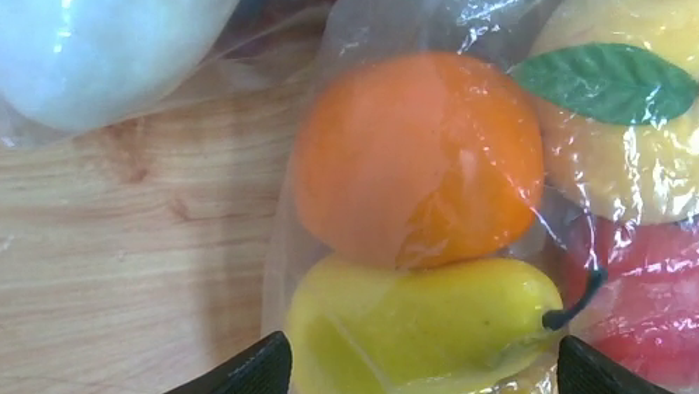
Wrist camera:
Question: In the image, should the red fruit located at x=689, y=303 move up or down to reach the orange fruit located at x=419, y=170?
Answer: Up.

Question: If the gripper stays where it is, which is farther from its fingertips, the yellow fruit located at x=399, y=352 or the bag located at x=596, y=139?
Answer: The bag.

Question: Reply with right or left: which side of the yellow fruit located at x=399, y=352 is the red fruit located at x=689, y=303 on in the image?
Answer: Right.

Question: Can you tell me if the red fruit located at x=689, y=303 is right or left of the orange fruit located at x=419, y=170 in this shot?
Answer: Right.

